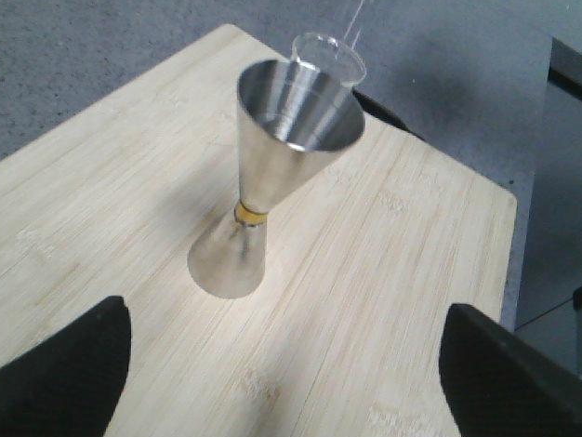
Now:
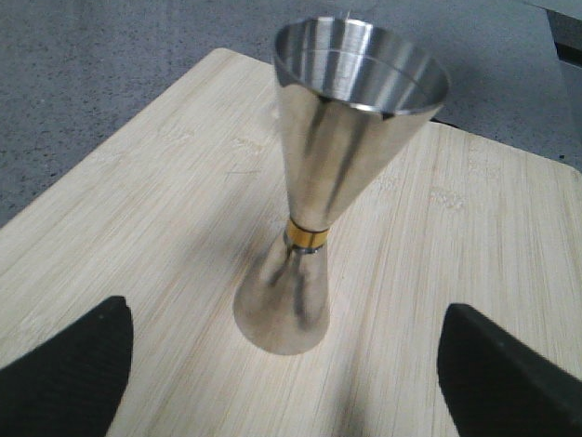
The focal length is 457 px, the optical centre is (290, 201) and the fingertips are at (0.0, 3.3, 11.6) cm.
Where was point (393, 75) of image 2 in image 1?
[331, 110]
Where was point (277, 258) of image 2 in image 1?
[227, 226]
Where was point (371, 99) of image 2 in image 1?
[312, 124]
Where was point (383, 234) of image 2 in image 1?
[327, 220]
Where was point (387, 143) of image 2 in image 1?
[308, 168]
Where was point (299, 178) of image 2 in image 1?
[247, 175]
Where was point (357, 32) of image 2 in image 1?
[308, 73]
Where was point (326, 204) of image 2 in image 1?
[266, 197]
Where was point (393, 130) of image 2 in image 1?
[313, 161]
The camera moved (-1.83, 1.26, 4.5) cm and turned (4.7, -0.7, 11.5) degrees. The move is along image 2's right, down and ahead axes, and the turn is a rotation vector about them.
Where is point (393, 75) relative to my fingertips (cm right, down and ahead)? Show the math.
Match in image 1: (331, 110)
Lens distortion: small
With the camera's turn undone = (331, 110) rotated by (-4.7, 0.7, -11.5) degrees = (321, 141)
Shift in x = 321 - 393 = -72 px
Pixels from centre = 321 - 290 = 31 px
Depth = (focal length * move right - pixels from centre * move ahead) / shift = (457 * (-1.83) - 31 * 4.5) / (-72) = (-836.31 - 139.5) / (-72) = -975.81 / (-72) = 13.6 cm
Right of the camera = (x - centre x) * depth / focal length = (393 - 290) * 13.6 / 457 = 3.1 cm
Down from the camera = (y - centre y) * depth / focal length = (75 - 201) * 13.6 / 457 = -3.7 cm
From the fingertips = (right, down, depth) - fingertips = (3.1, -3.7, 13.6) - (0.0, 3.3, 11.6) = (3.1, -7.0, 2.0) cm
Between the fingers? no
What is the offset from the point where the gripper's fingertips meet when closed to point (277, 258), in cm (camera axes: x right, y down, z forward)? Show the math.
Match in image 1: (227, 226)
Lens distortion: small
With the camera's turn undone = (227, 226) rotated by (-4.7, 0.7, -11.5) degrees = (242, 275)
Shift in x = 242 - 277 = -35 px
Pixels from centre = 242 - 290 = -48 px
Depth = (focal length * move right - pixels from centre * move ahead) / shift = (457 * (-1.83) - (-48) * 4.5) / (-35) = (-836.31 - (-216)) / (-35) = -620.31 / (-35) = 17.7 cm
Right of the camera = (x - centre x) * depth / focal length = (277 - 290) * 17.7 / 457 = -0.5 cm
Down from the camera = (y - centre y) * depth / focal length = (258 - 201) * 17.7 / 457 = 2.2 cm
From the fingertips = (right, down, depth) - fingertips = (-0.5, 2.2, 17.7) - (0.0, 3.3, 11.6) = (-0.5, -1.1, 6.1) cm
Between the fingers? no
